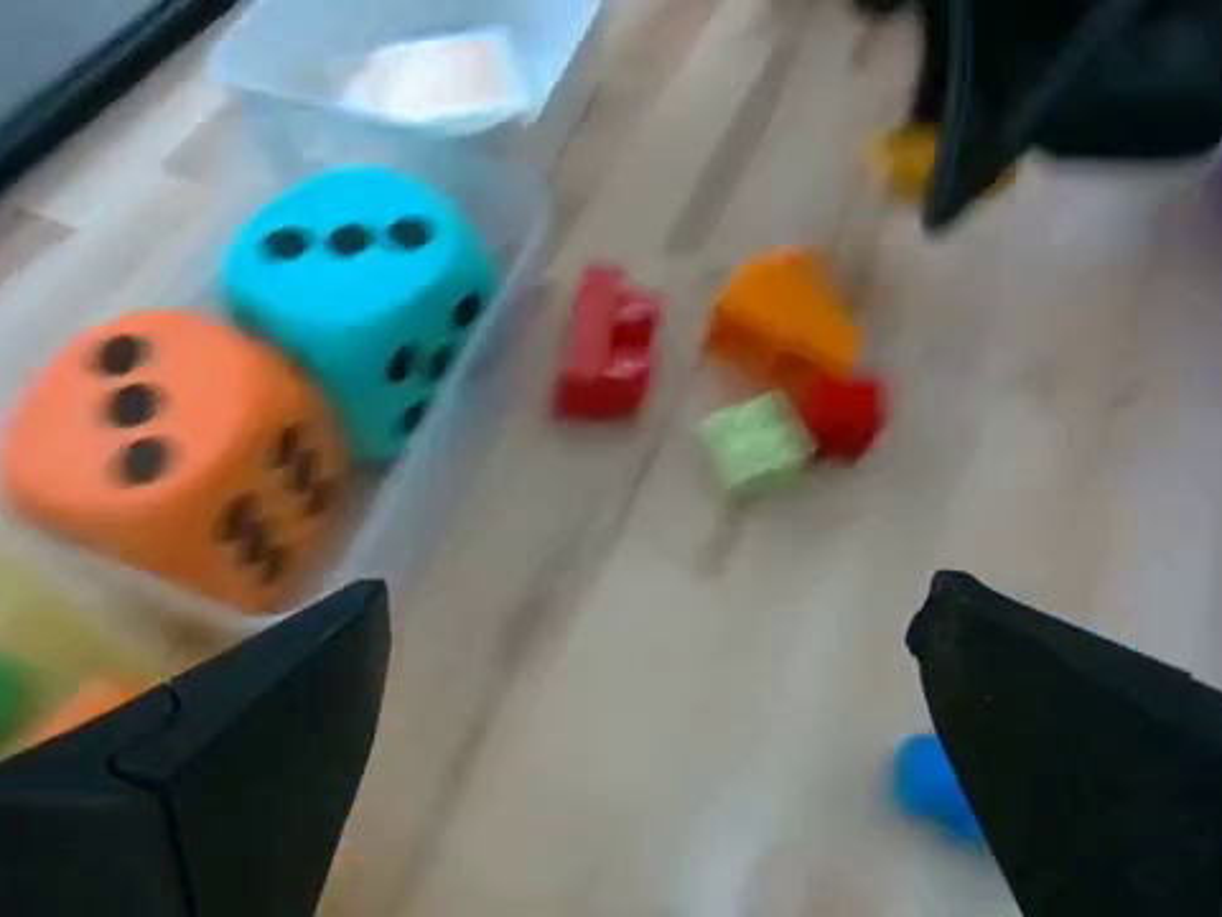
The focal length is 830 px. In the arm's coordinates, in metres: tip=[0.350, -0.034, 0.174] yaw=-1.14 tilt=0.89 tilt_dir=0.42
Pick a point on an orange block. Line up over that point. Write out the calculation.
Orange block: at (785, 334)
Going straight down, the gripper lands at: (596, 818)
Error right in the picture ≈ 0.079 m
Error up in the picture ≈ 0.182 m
Picture right, in the arm's axes = (cos(yaw), sin(yaw)) = (cos(-1.14), sin(-1.14)) = (0.418, -0.909)
Picture up, in the arm's axes = (-sin(yaw), cos(yaw)) = (0.909, 0.418)
Move = error right × picture right + error up × picture up = 0.079 × (0.418, -0.909) + 0.182 × (0.909, 0.418) = (0.198, 0.004) m
New position = tip + move = (0.350, -0.034) + (0.198, 0.004) = (0.548, -0.030) m
Length of the move = √(0.198² + 0.004²) = 0.198 m
Lined up before moving (within 0.02 m)? 0.198 ≥ 0.02, so no
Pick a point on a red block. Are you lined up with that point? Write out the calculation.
Red block: at (604, 373)
Going straight down, the gripper lands at: (596, 818)
Error right in the picture ≈ 0.004 m
Error up in the picture ≈ 0.163 m
Picture right, in the arm's axes = (cos(yaw), sin(yaw)) = (cos(-1.14), sin(-1.14)) = (0.418, -0.909)
Picture up, in the arm's axes = (-sin(yaw), cos(yaw)) = (0.909, 0.418)
Move = error right × picture right + error up × picture up = 0.004 × (0.418, -0.909) + 0.163 × (0.909, 0.418) = (0.150, 0.064) m
New position = tip + move = (0.350, -0.034) + (0.150, 0.064) = (0.500, 0.030) m
Length of the move = √(0.150² + 0.064²) = 0.163 m
Lined up (within 0.02 m)? 0.163 ≥ 0.02, so no
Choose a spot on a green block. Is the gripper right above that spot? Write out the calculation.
Green block: at (757, 441)
Going straight down, the gripper lands at: (596, 818)
Error right in the picture ≈ 0.064 m
Error up in the picture ≈ 0.135 m
Picture right, in the arm's axes = (cos(yaw), sin(yaw)) = (cos(-1.14), sin(-1.14)) = (0.418, -0.909)
Picture up, in the arm's axes = (-sin(yaw), cos(yaw)) = (0.909, 0.418)
Move = error right × picture right + error up × picture up = 0.064 × (0.418, -0.909) + 0.135 × (0.909, 0.418) = (0.149, -0.002) m
New position = tip + move = (0.350, -0.034) + (0.149, -0.002) = (0.499, -0.036) m
Length of the move = √(0.149² + (-0.002)²) = 0.149 m
Lined up (within 0.02 m)? 0.149 ≥ 0.02, so no
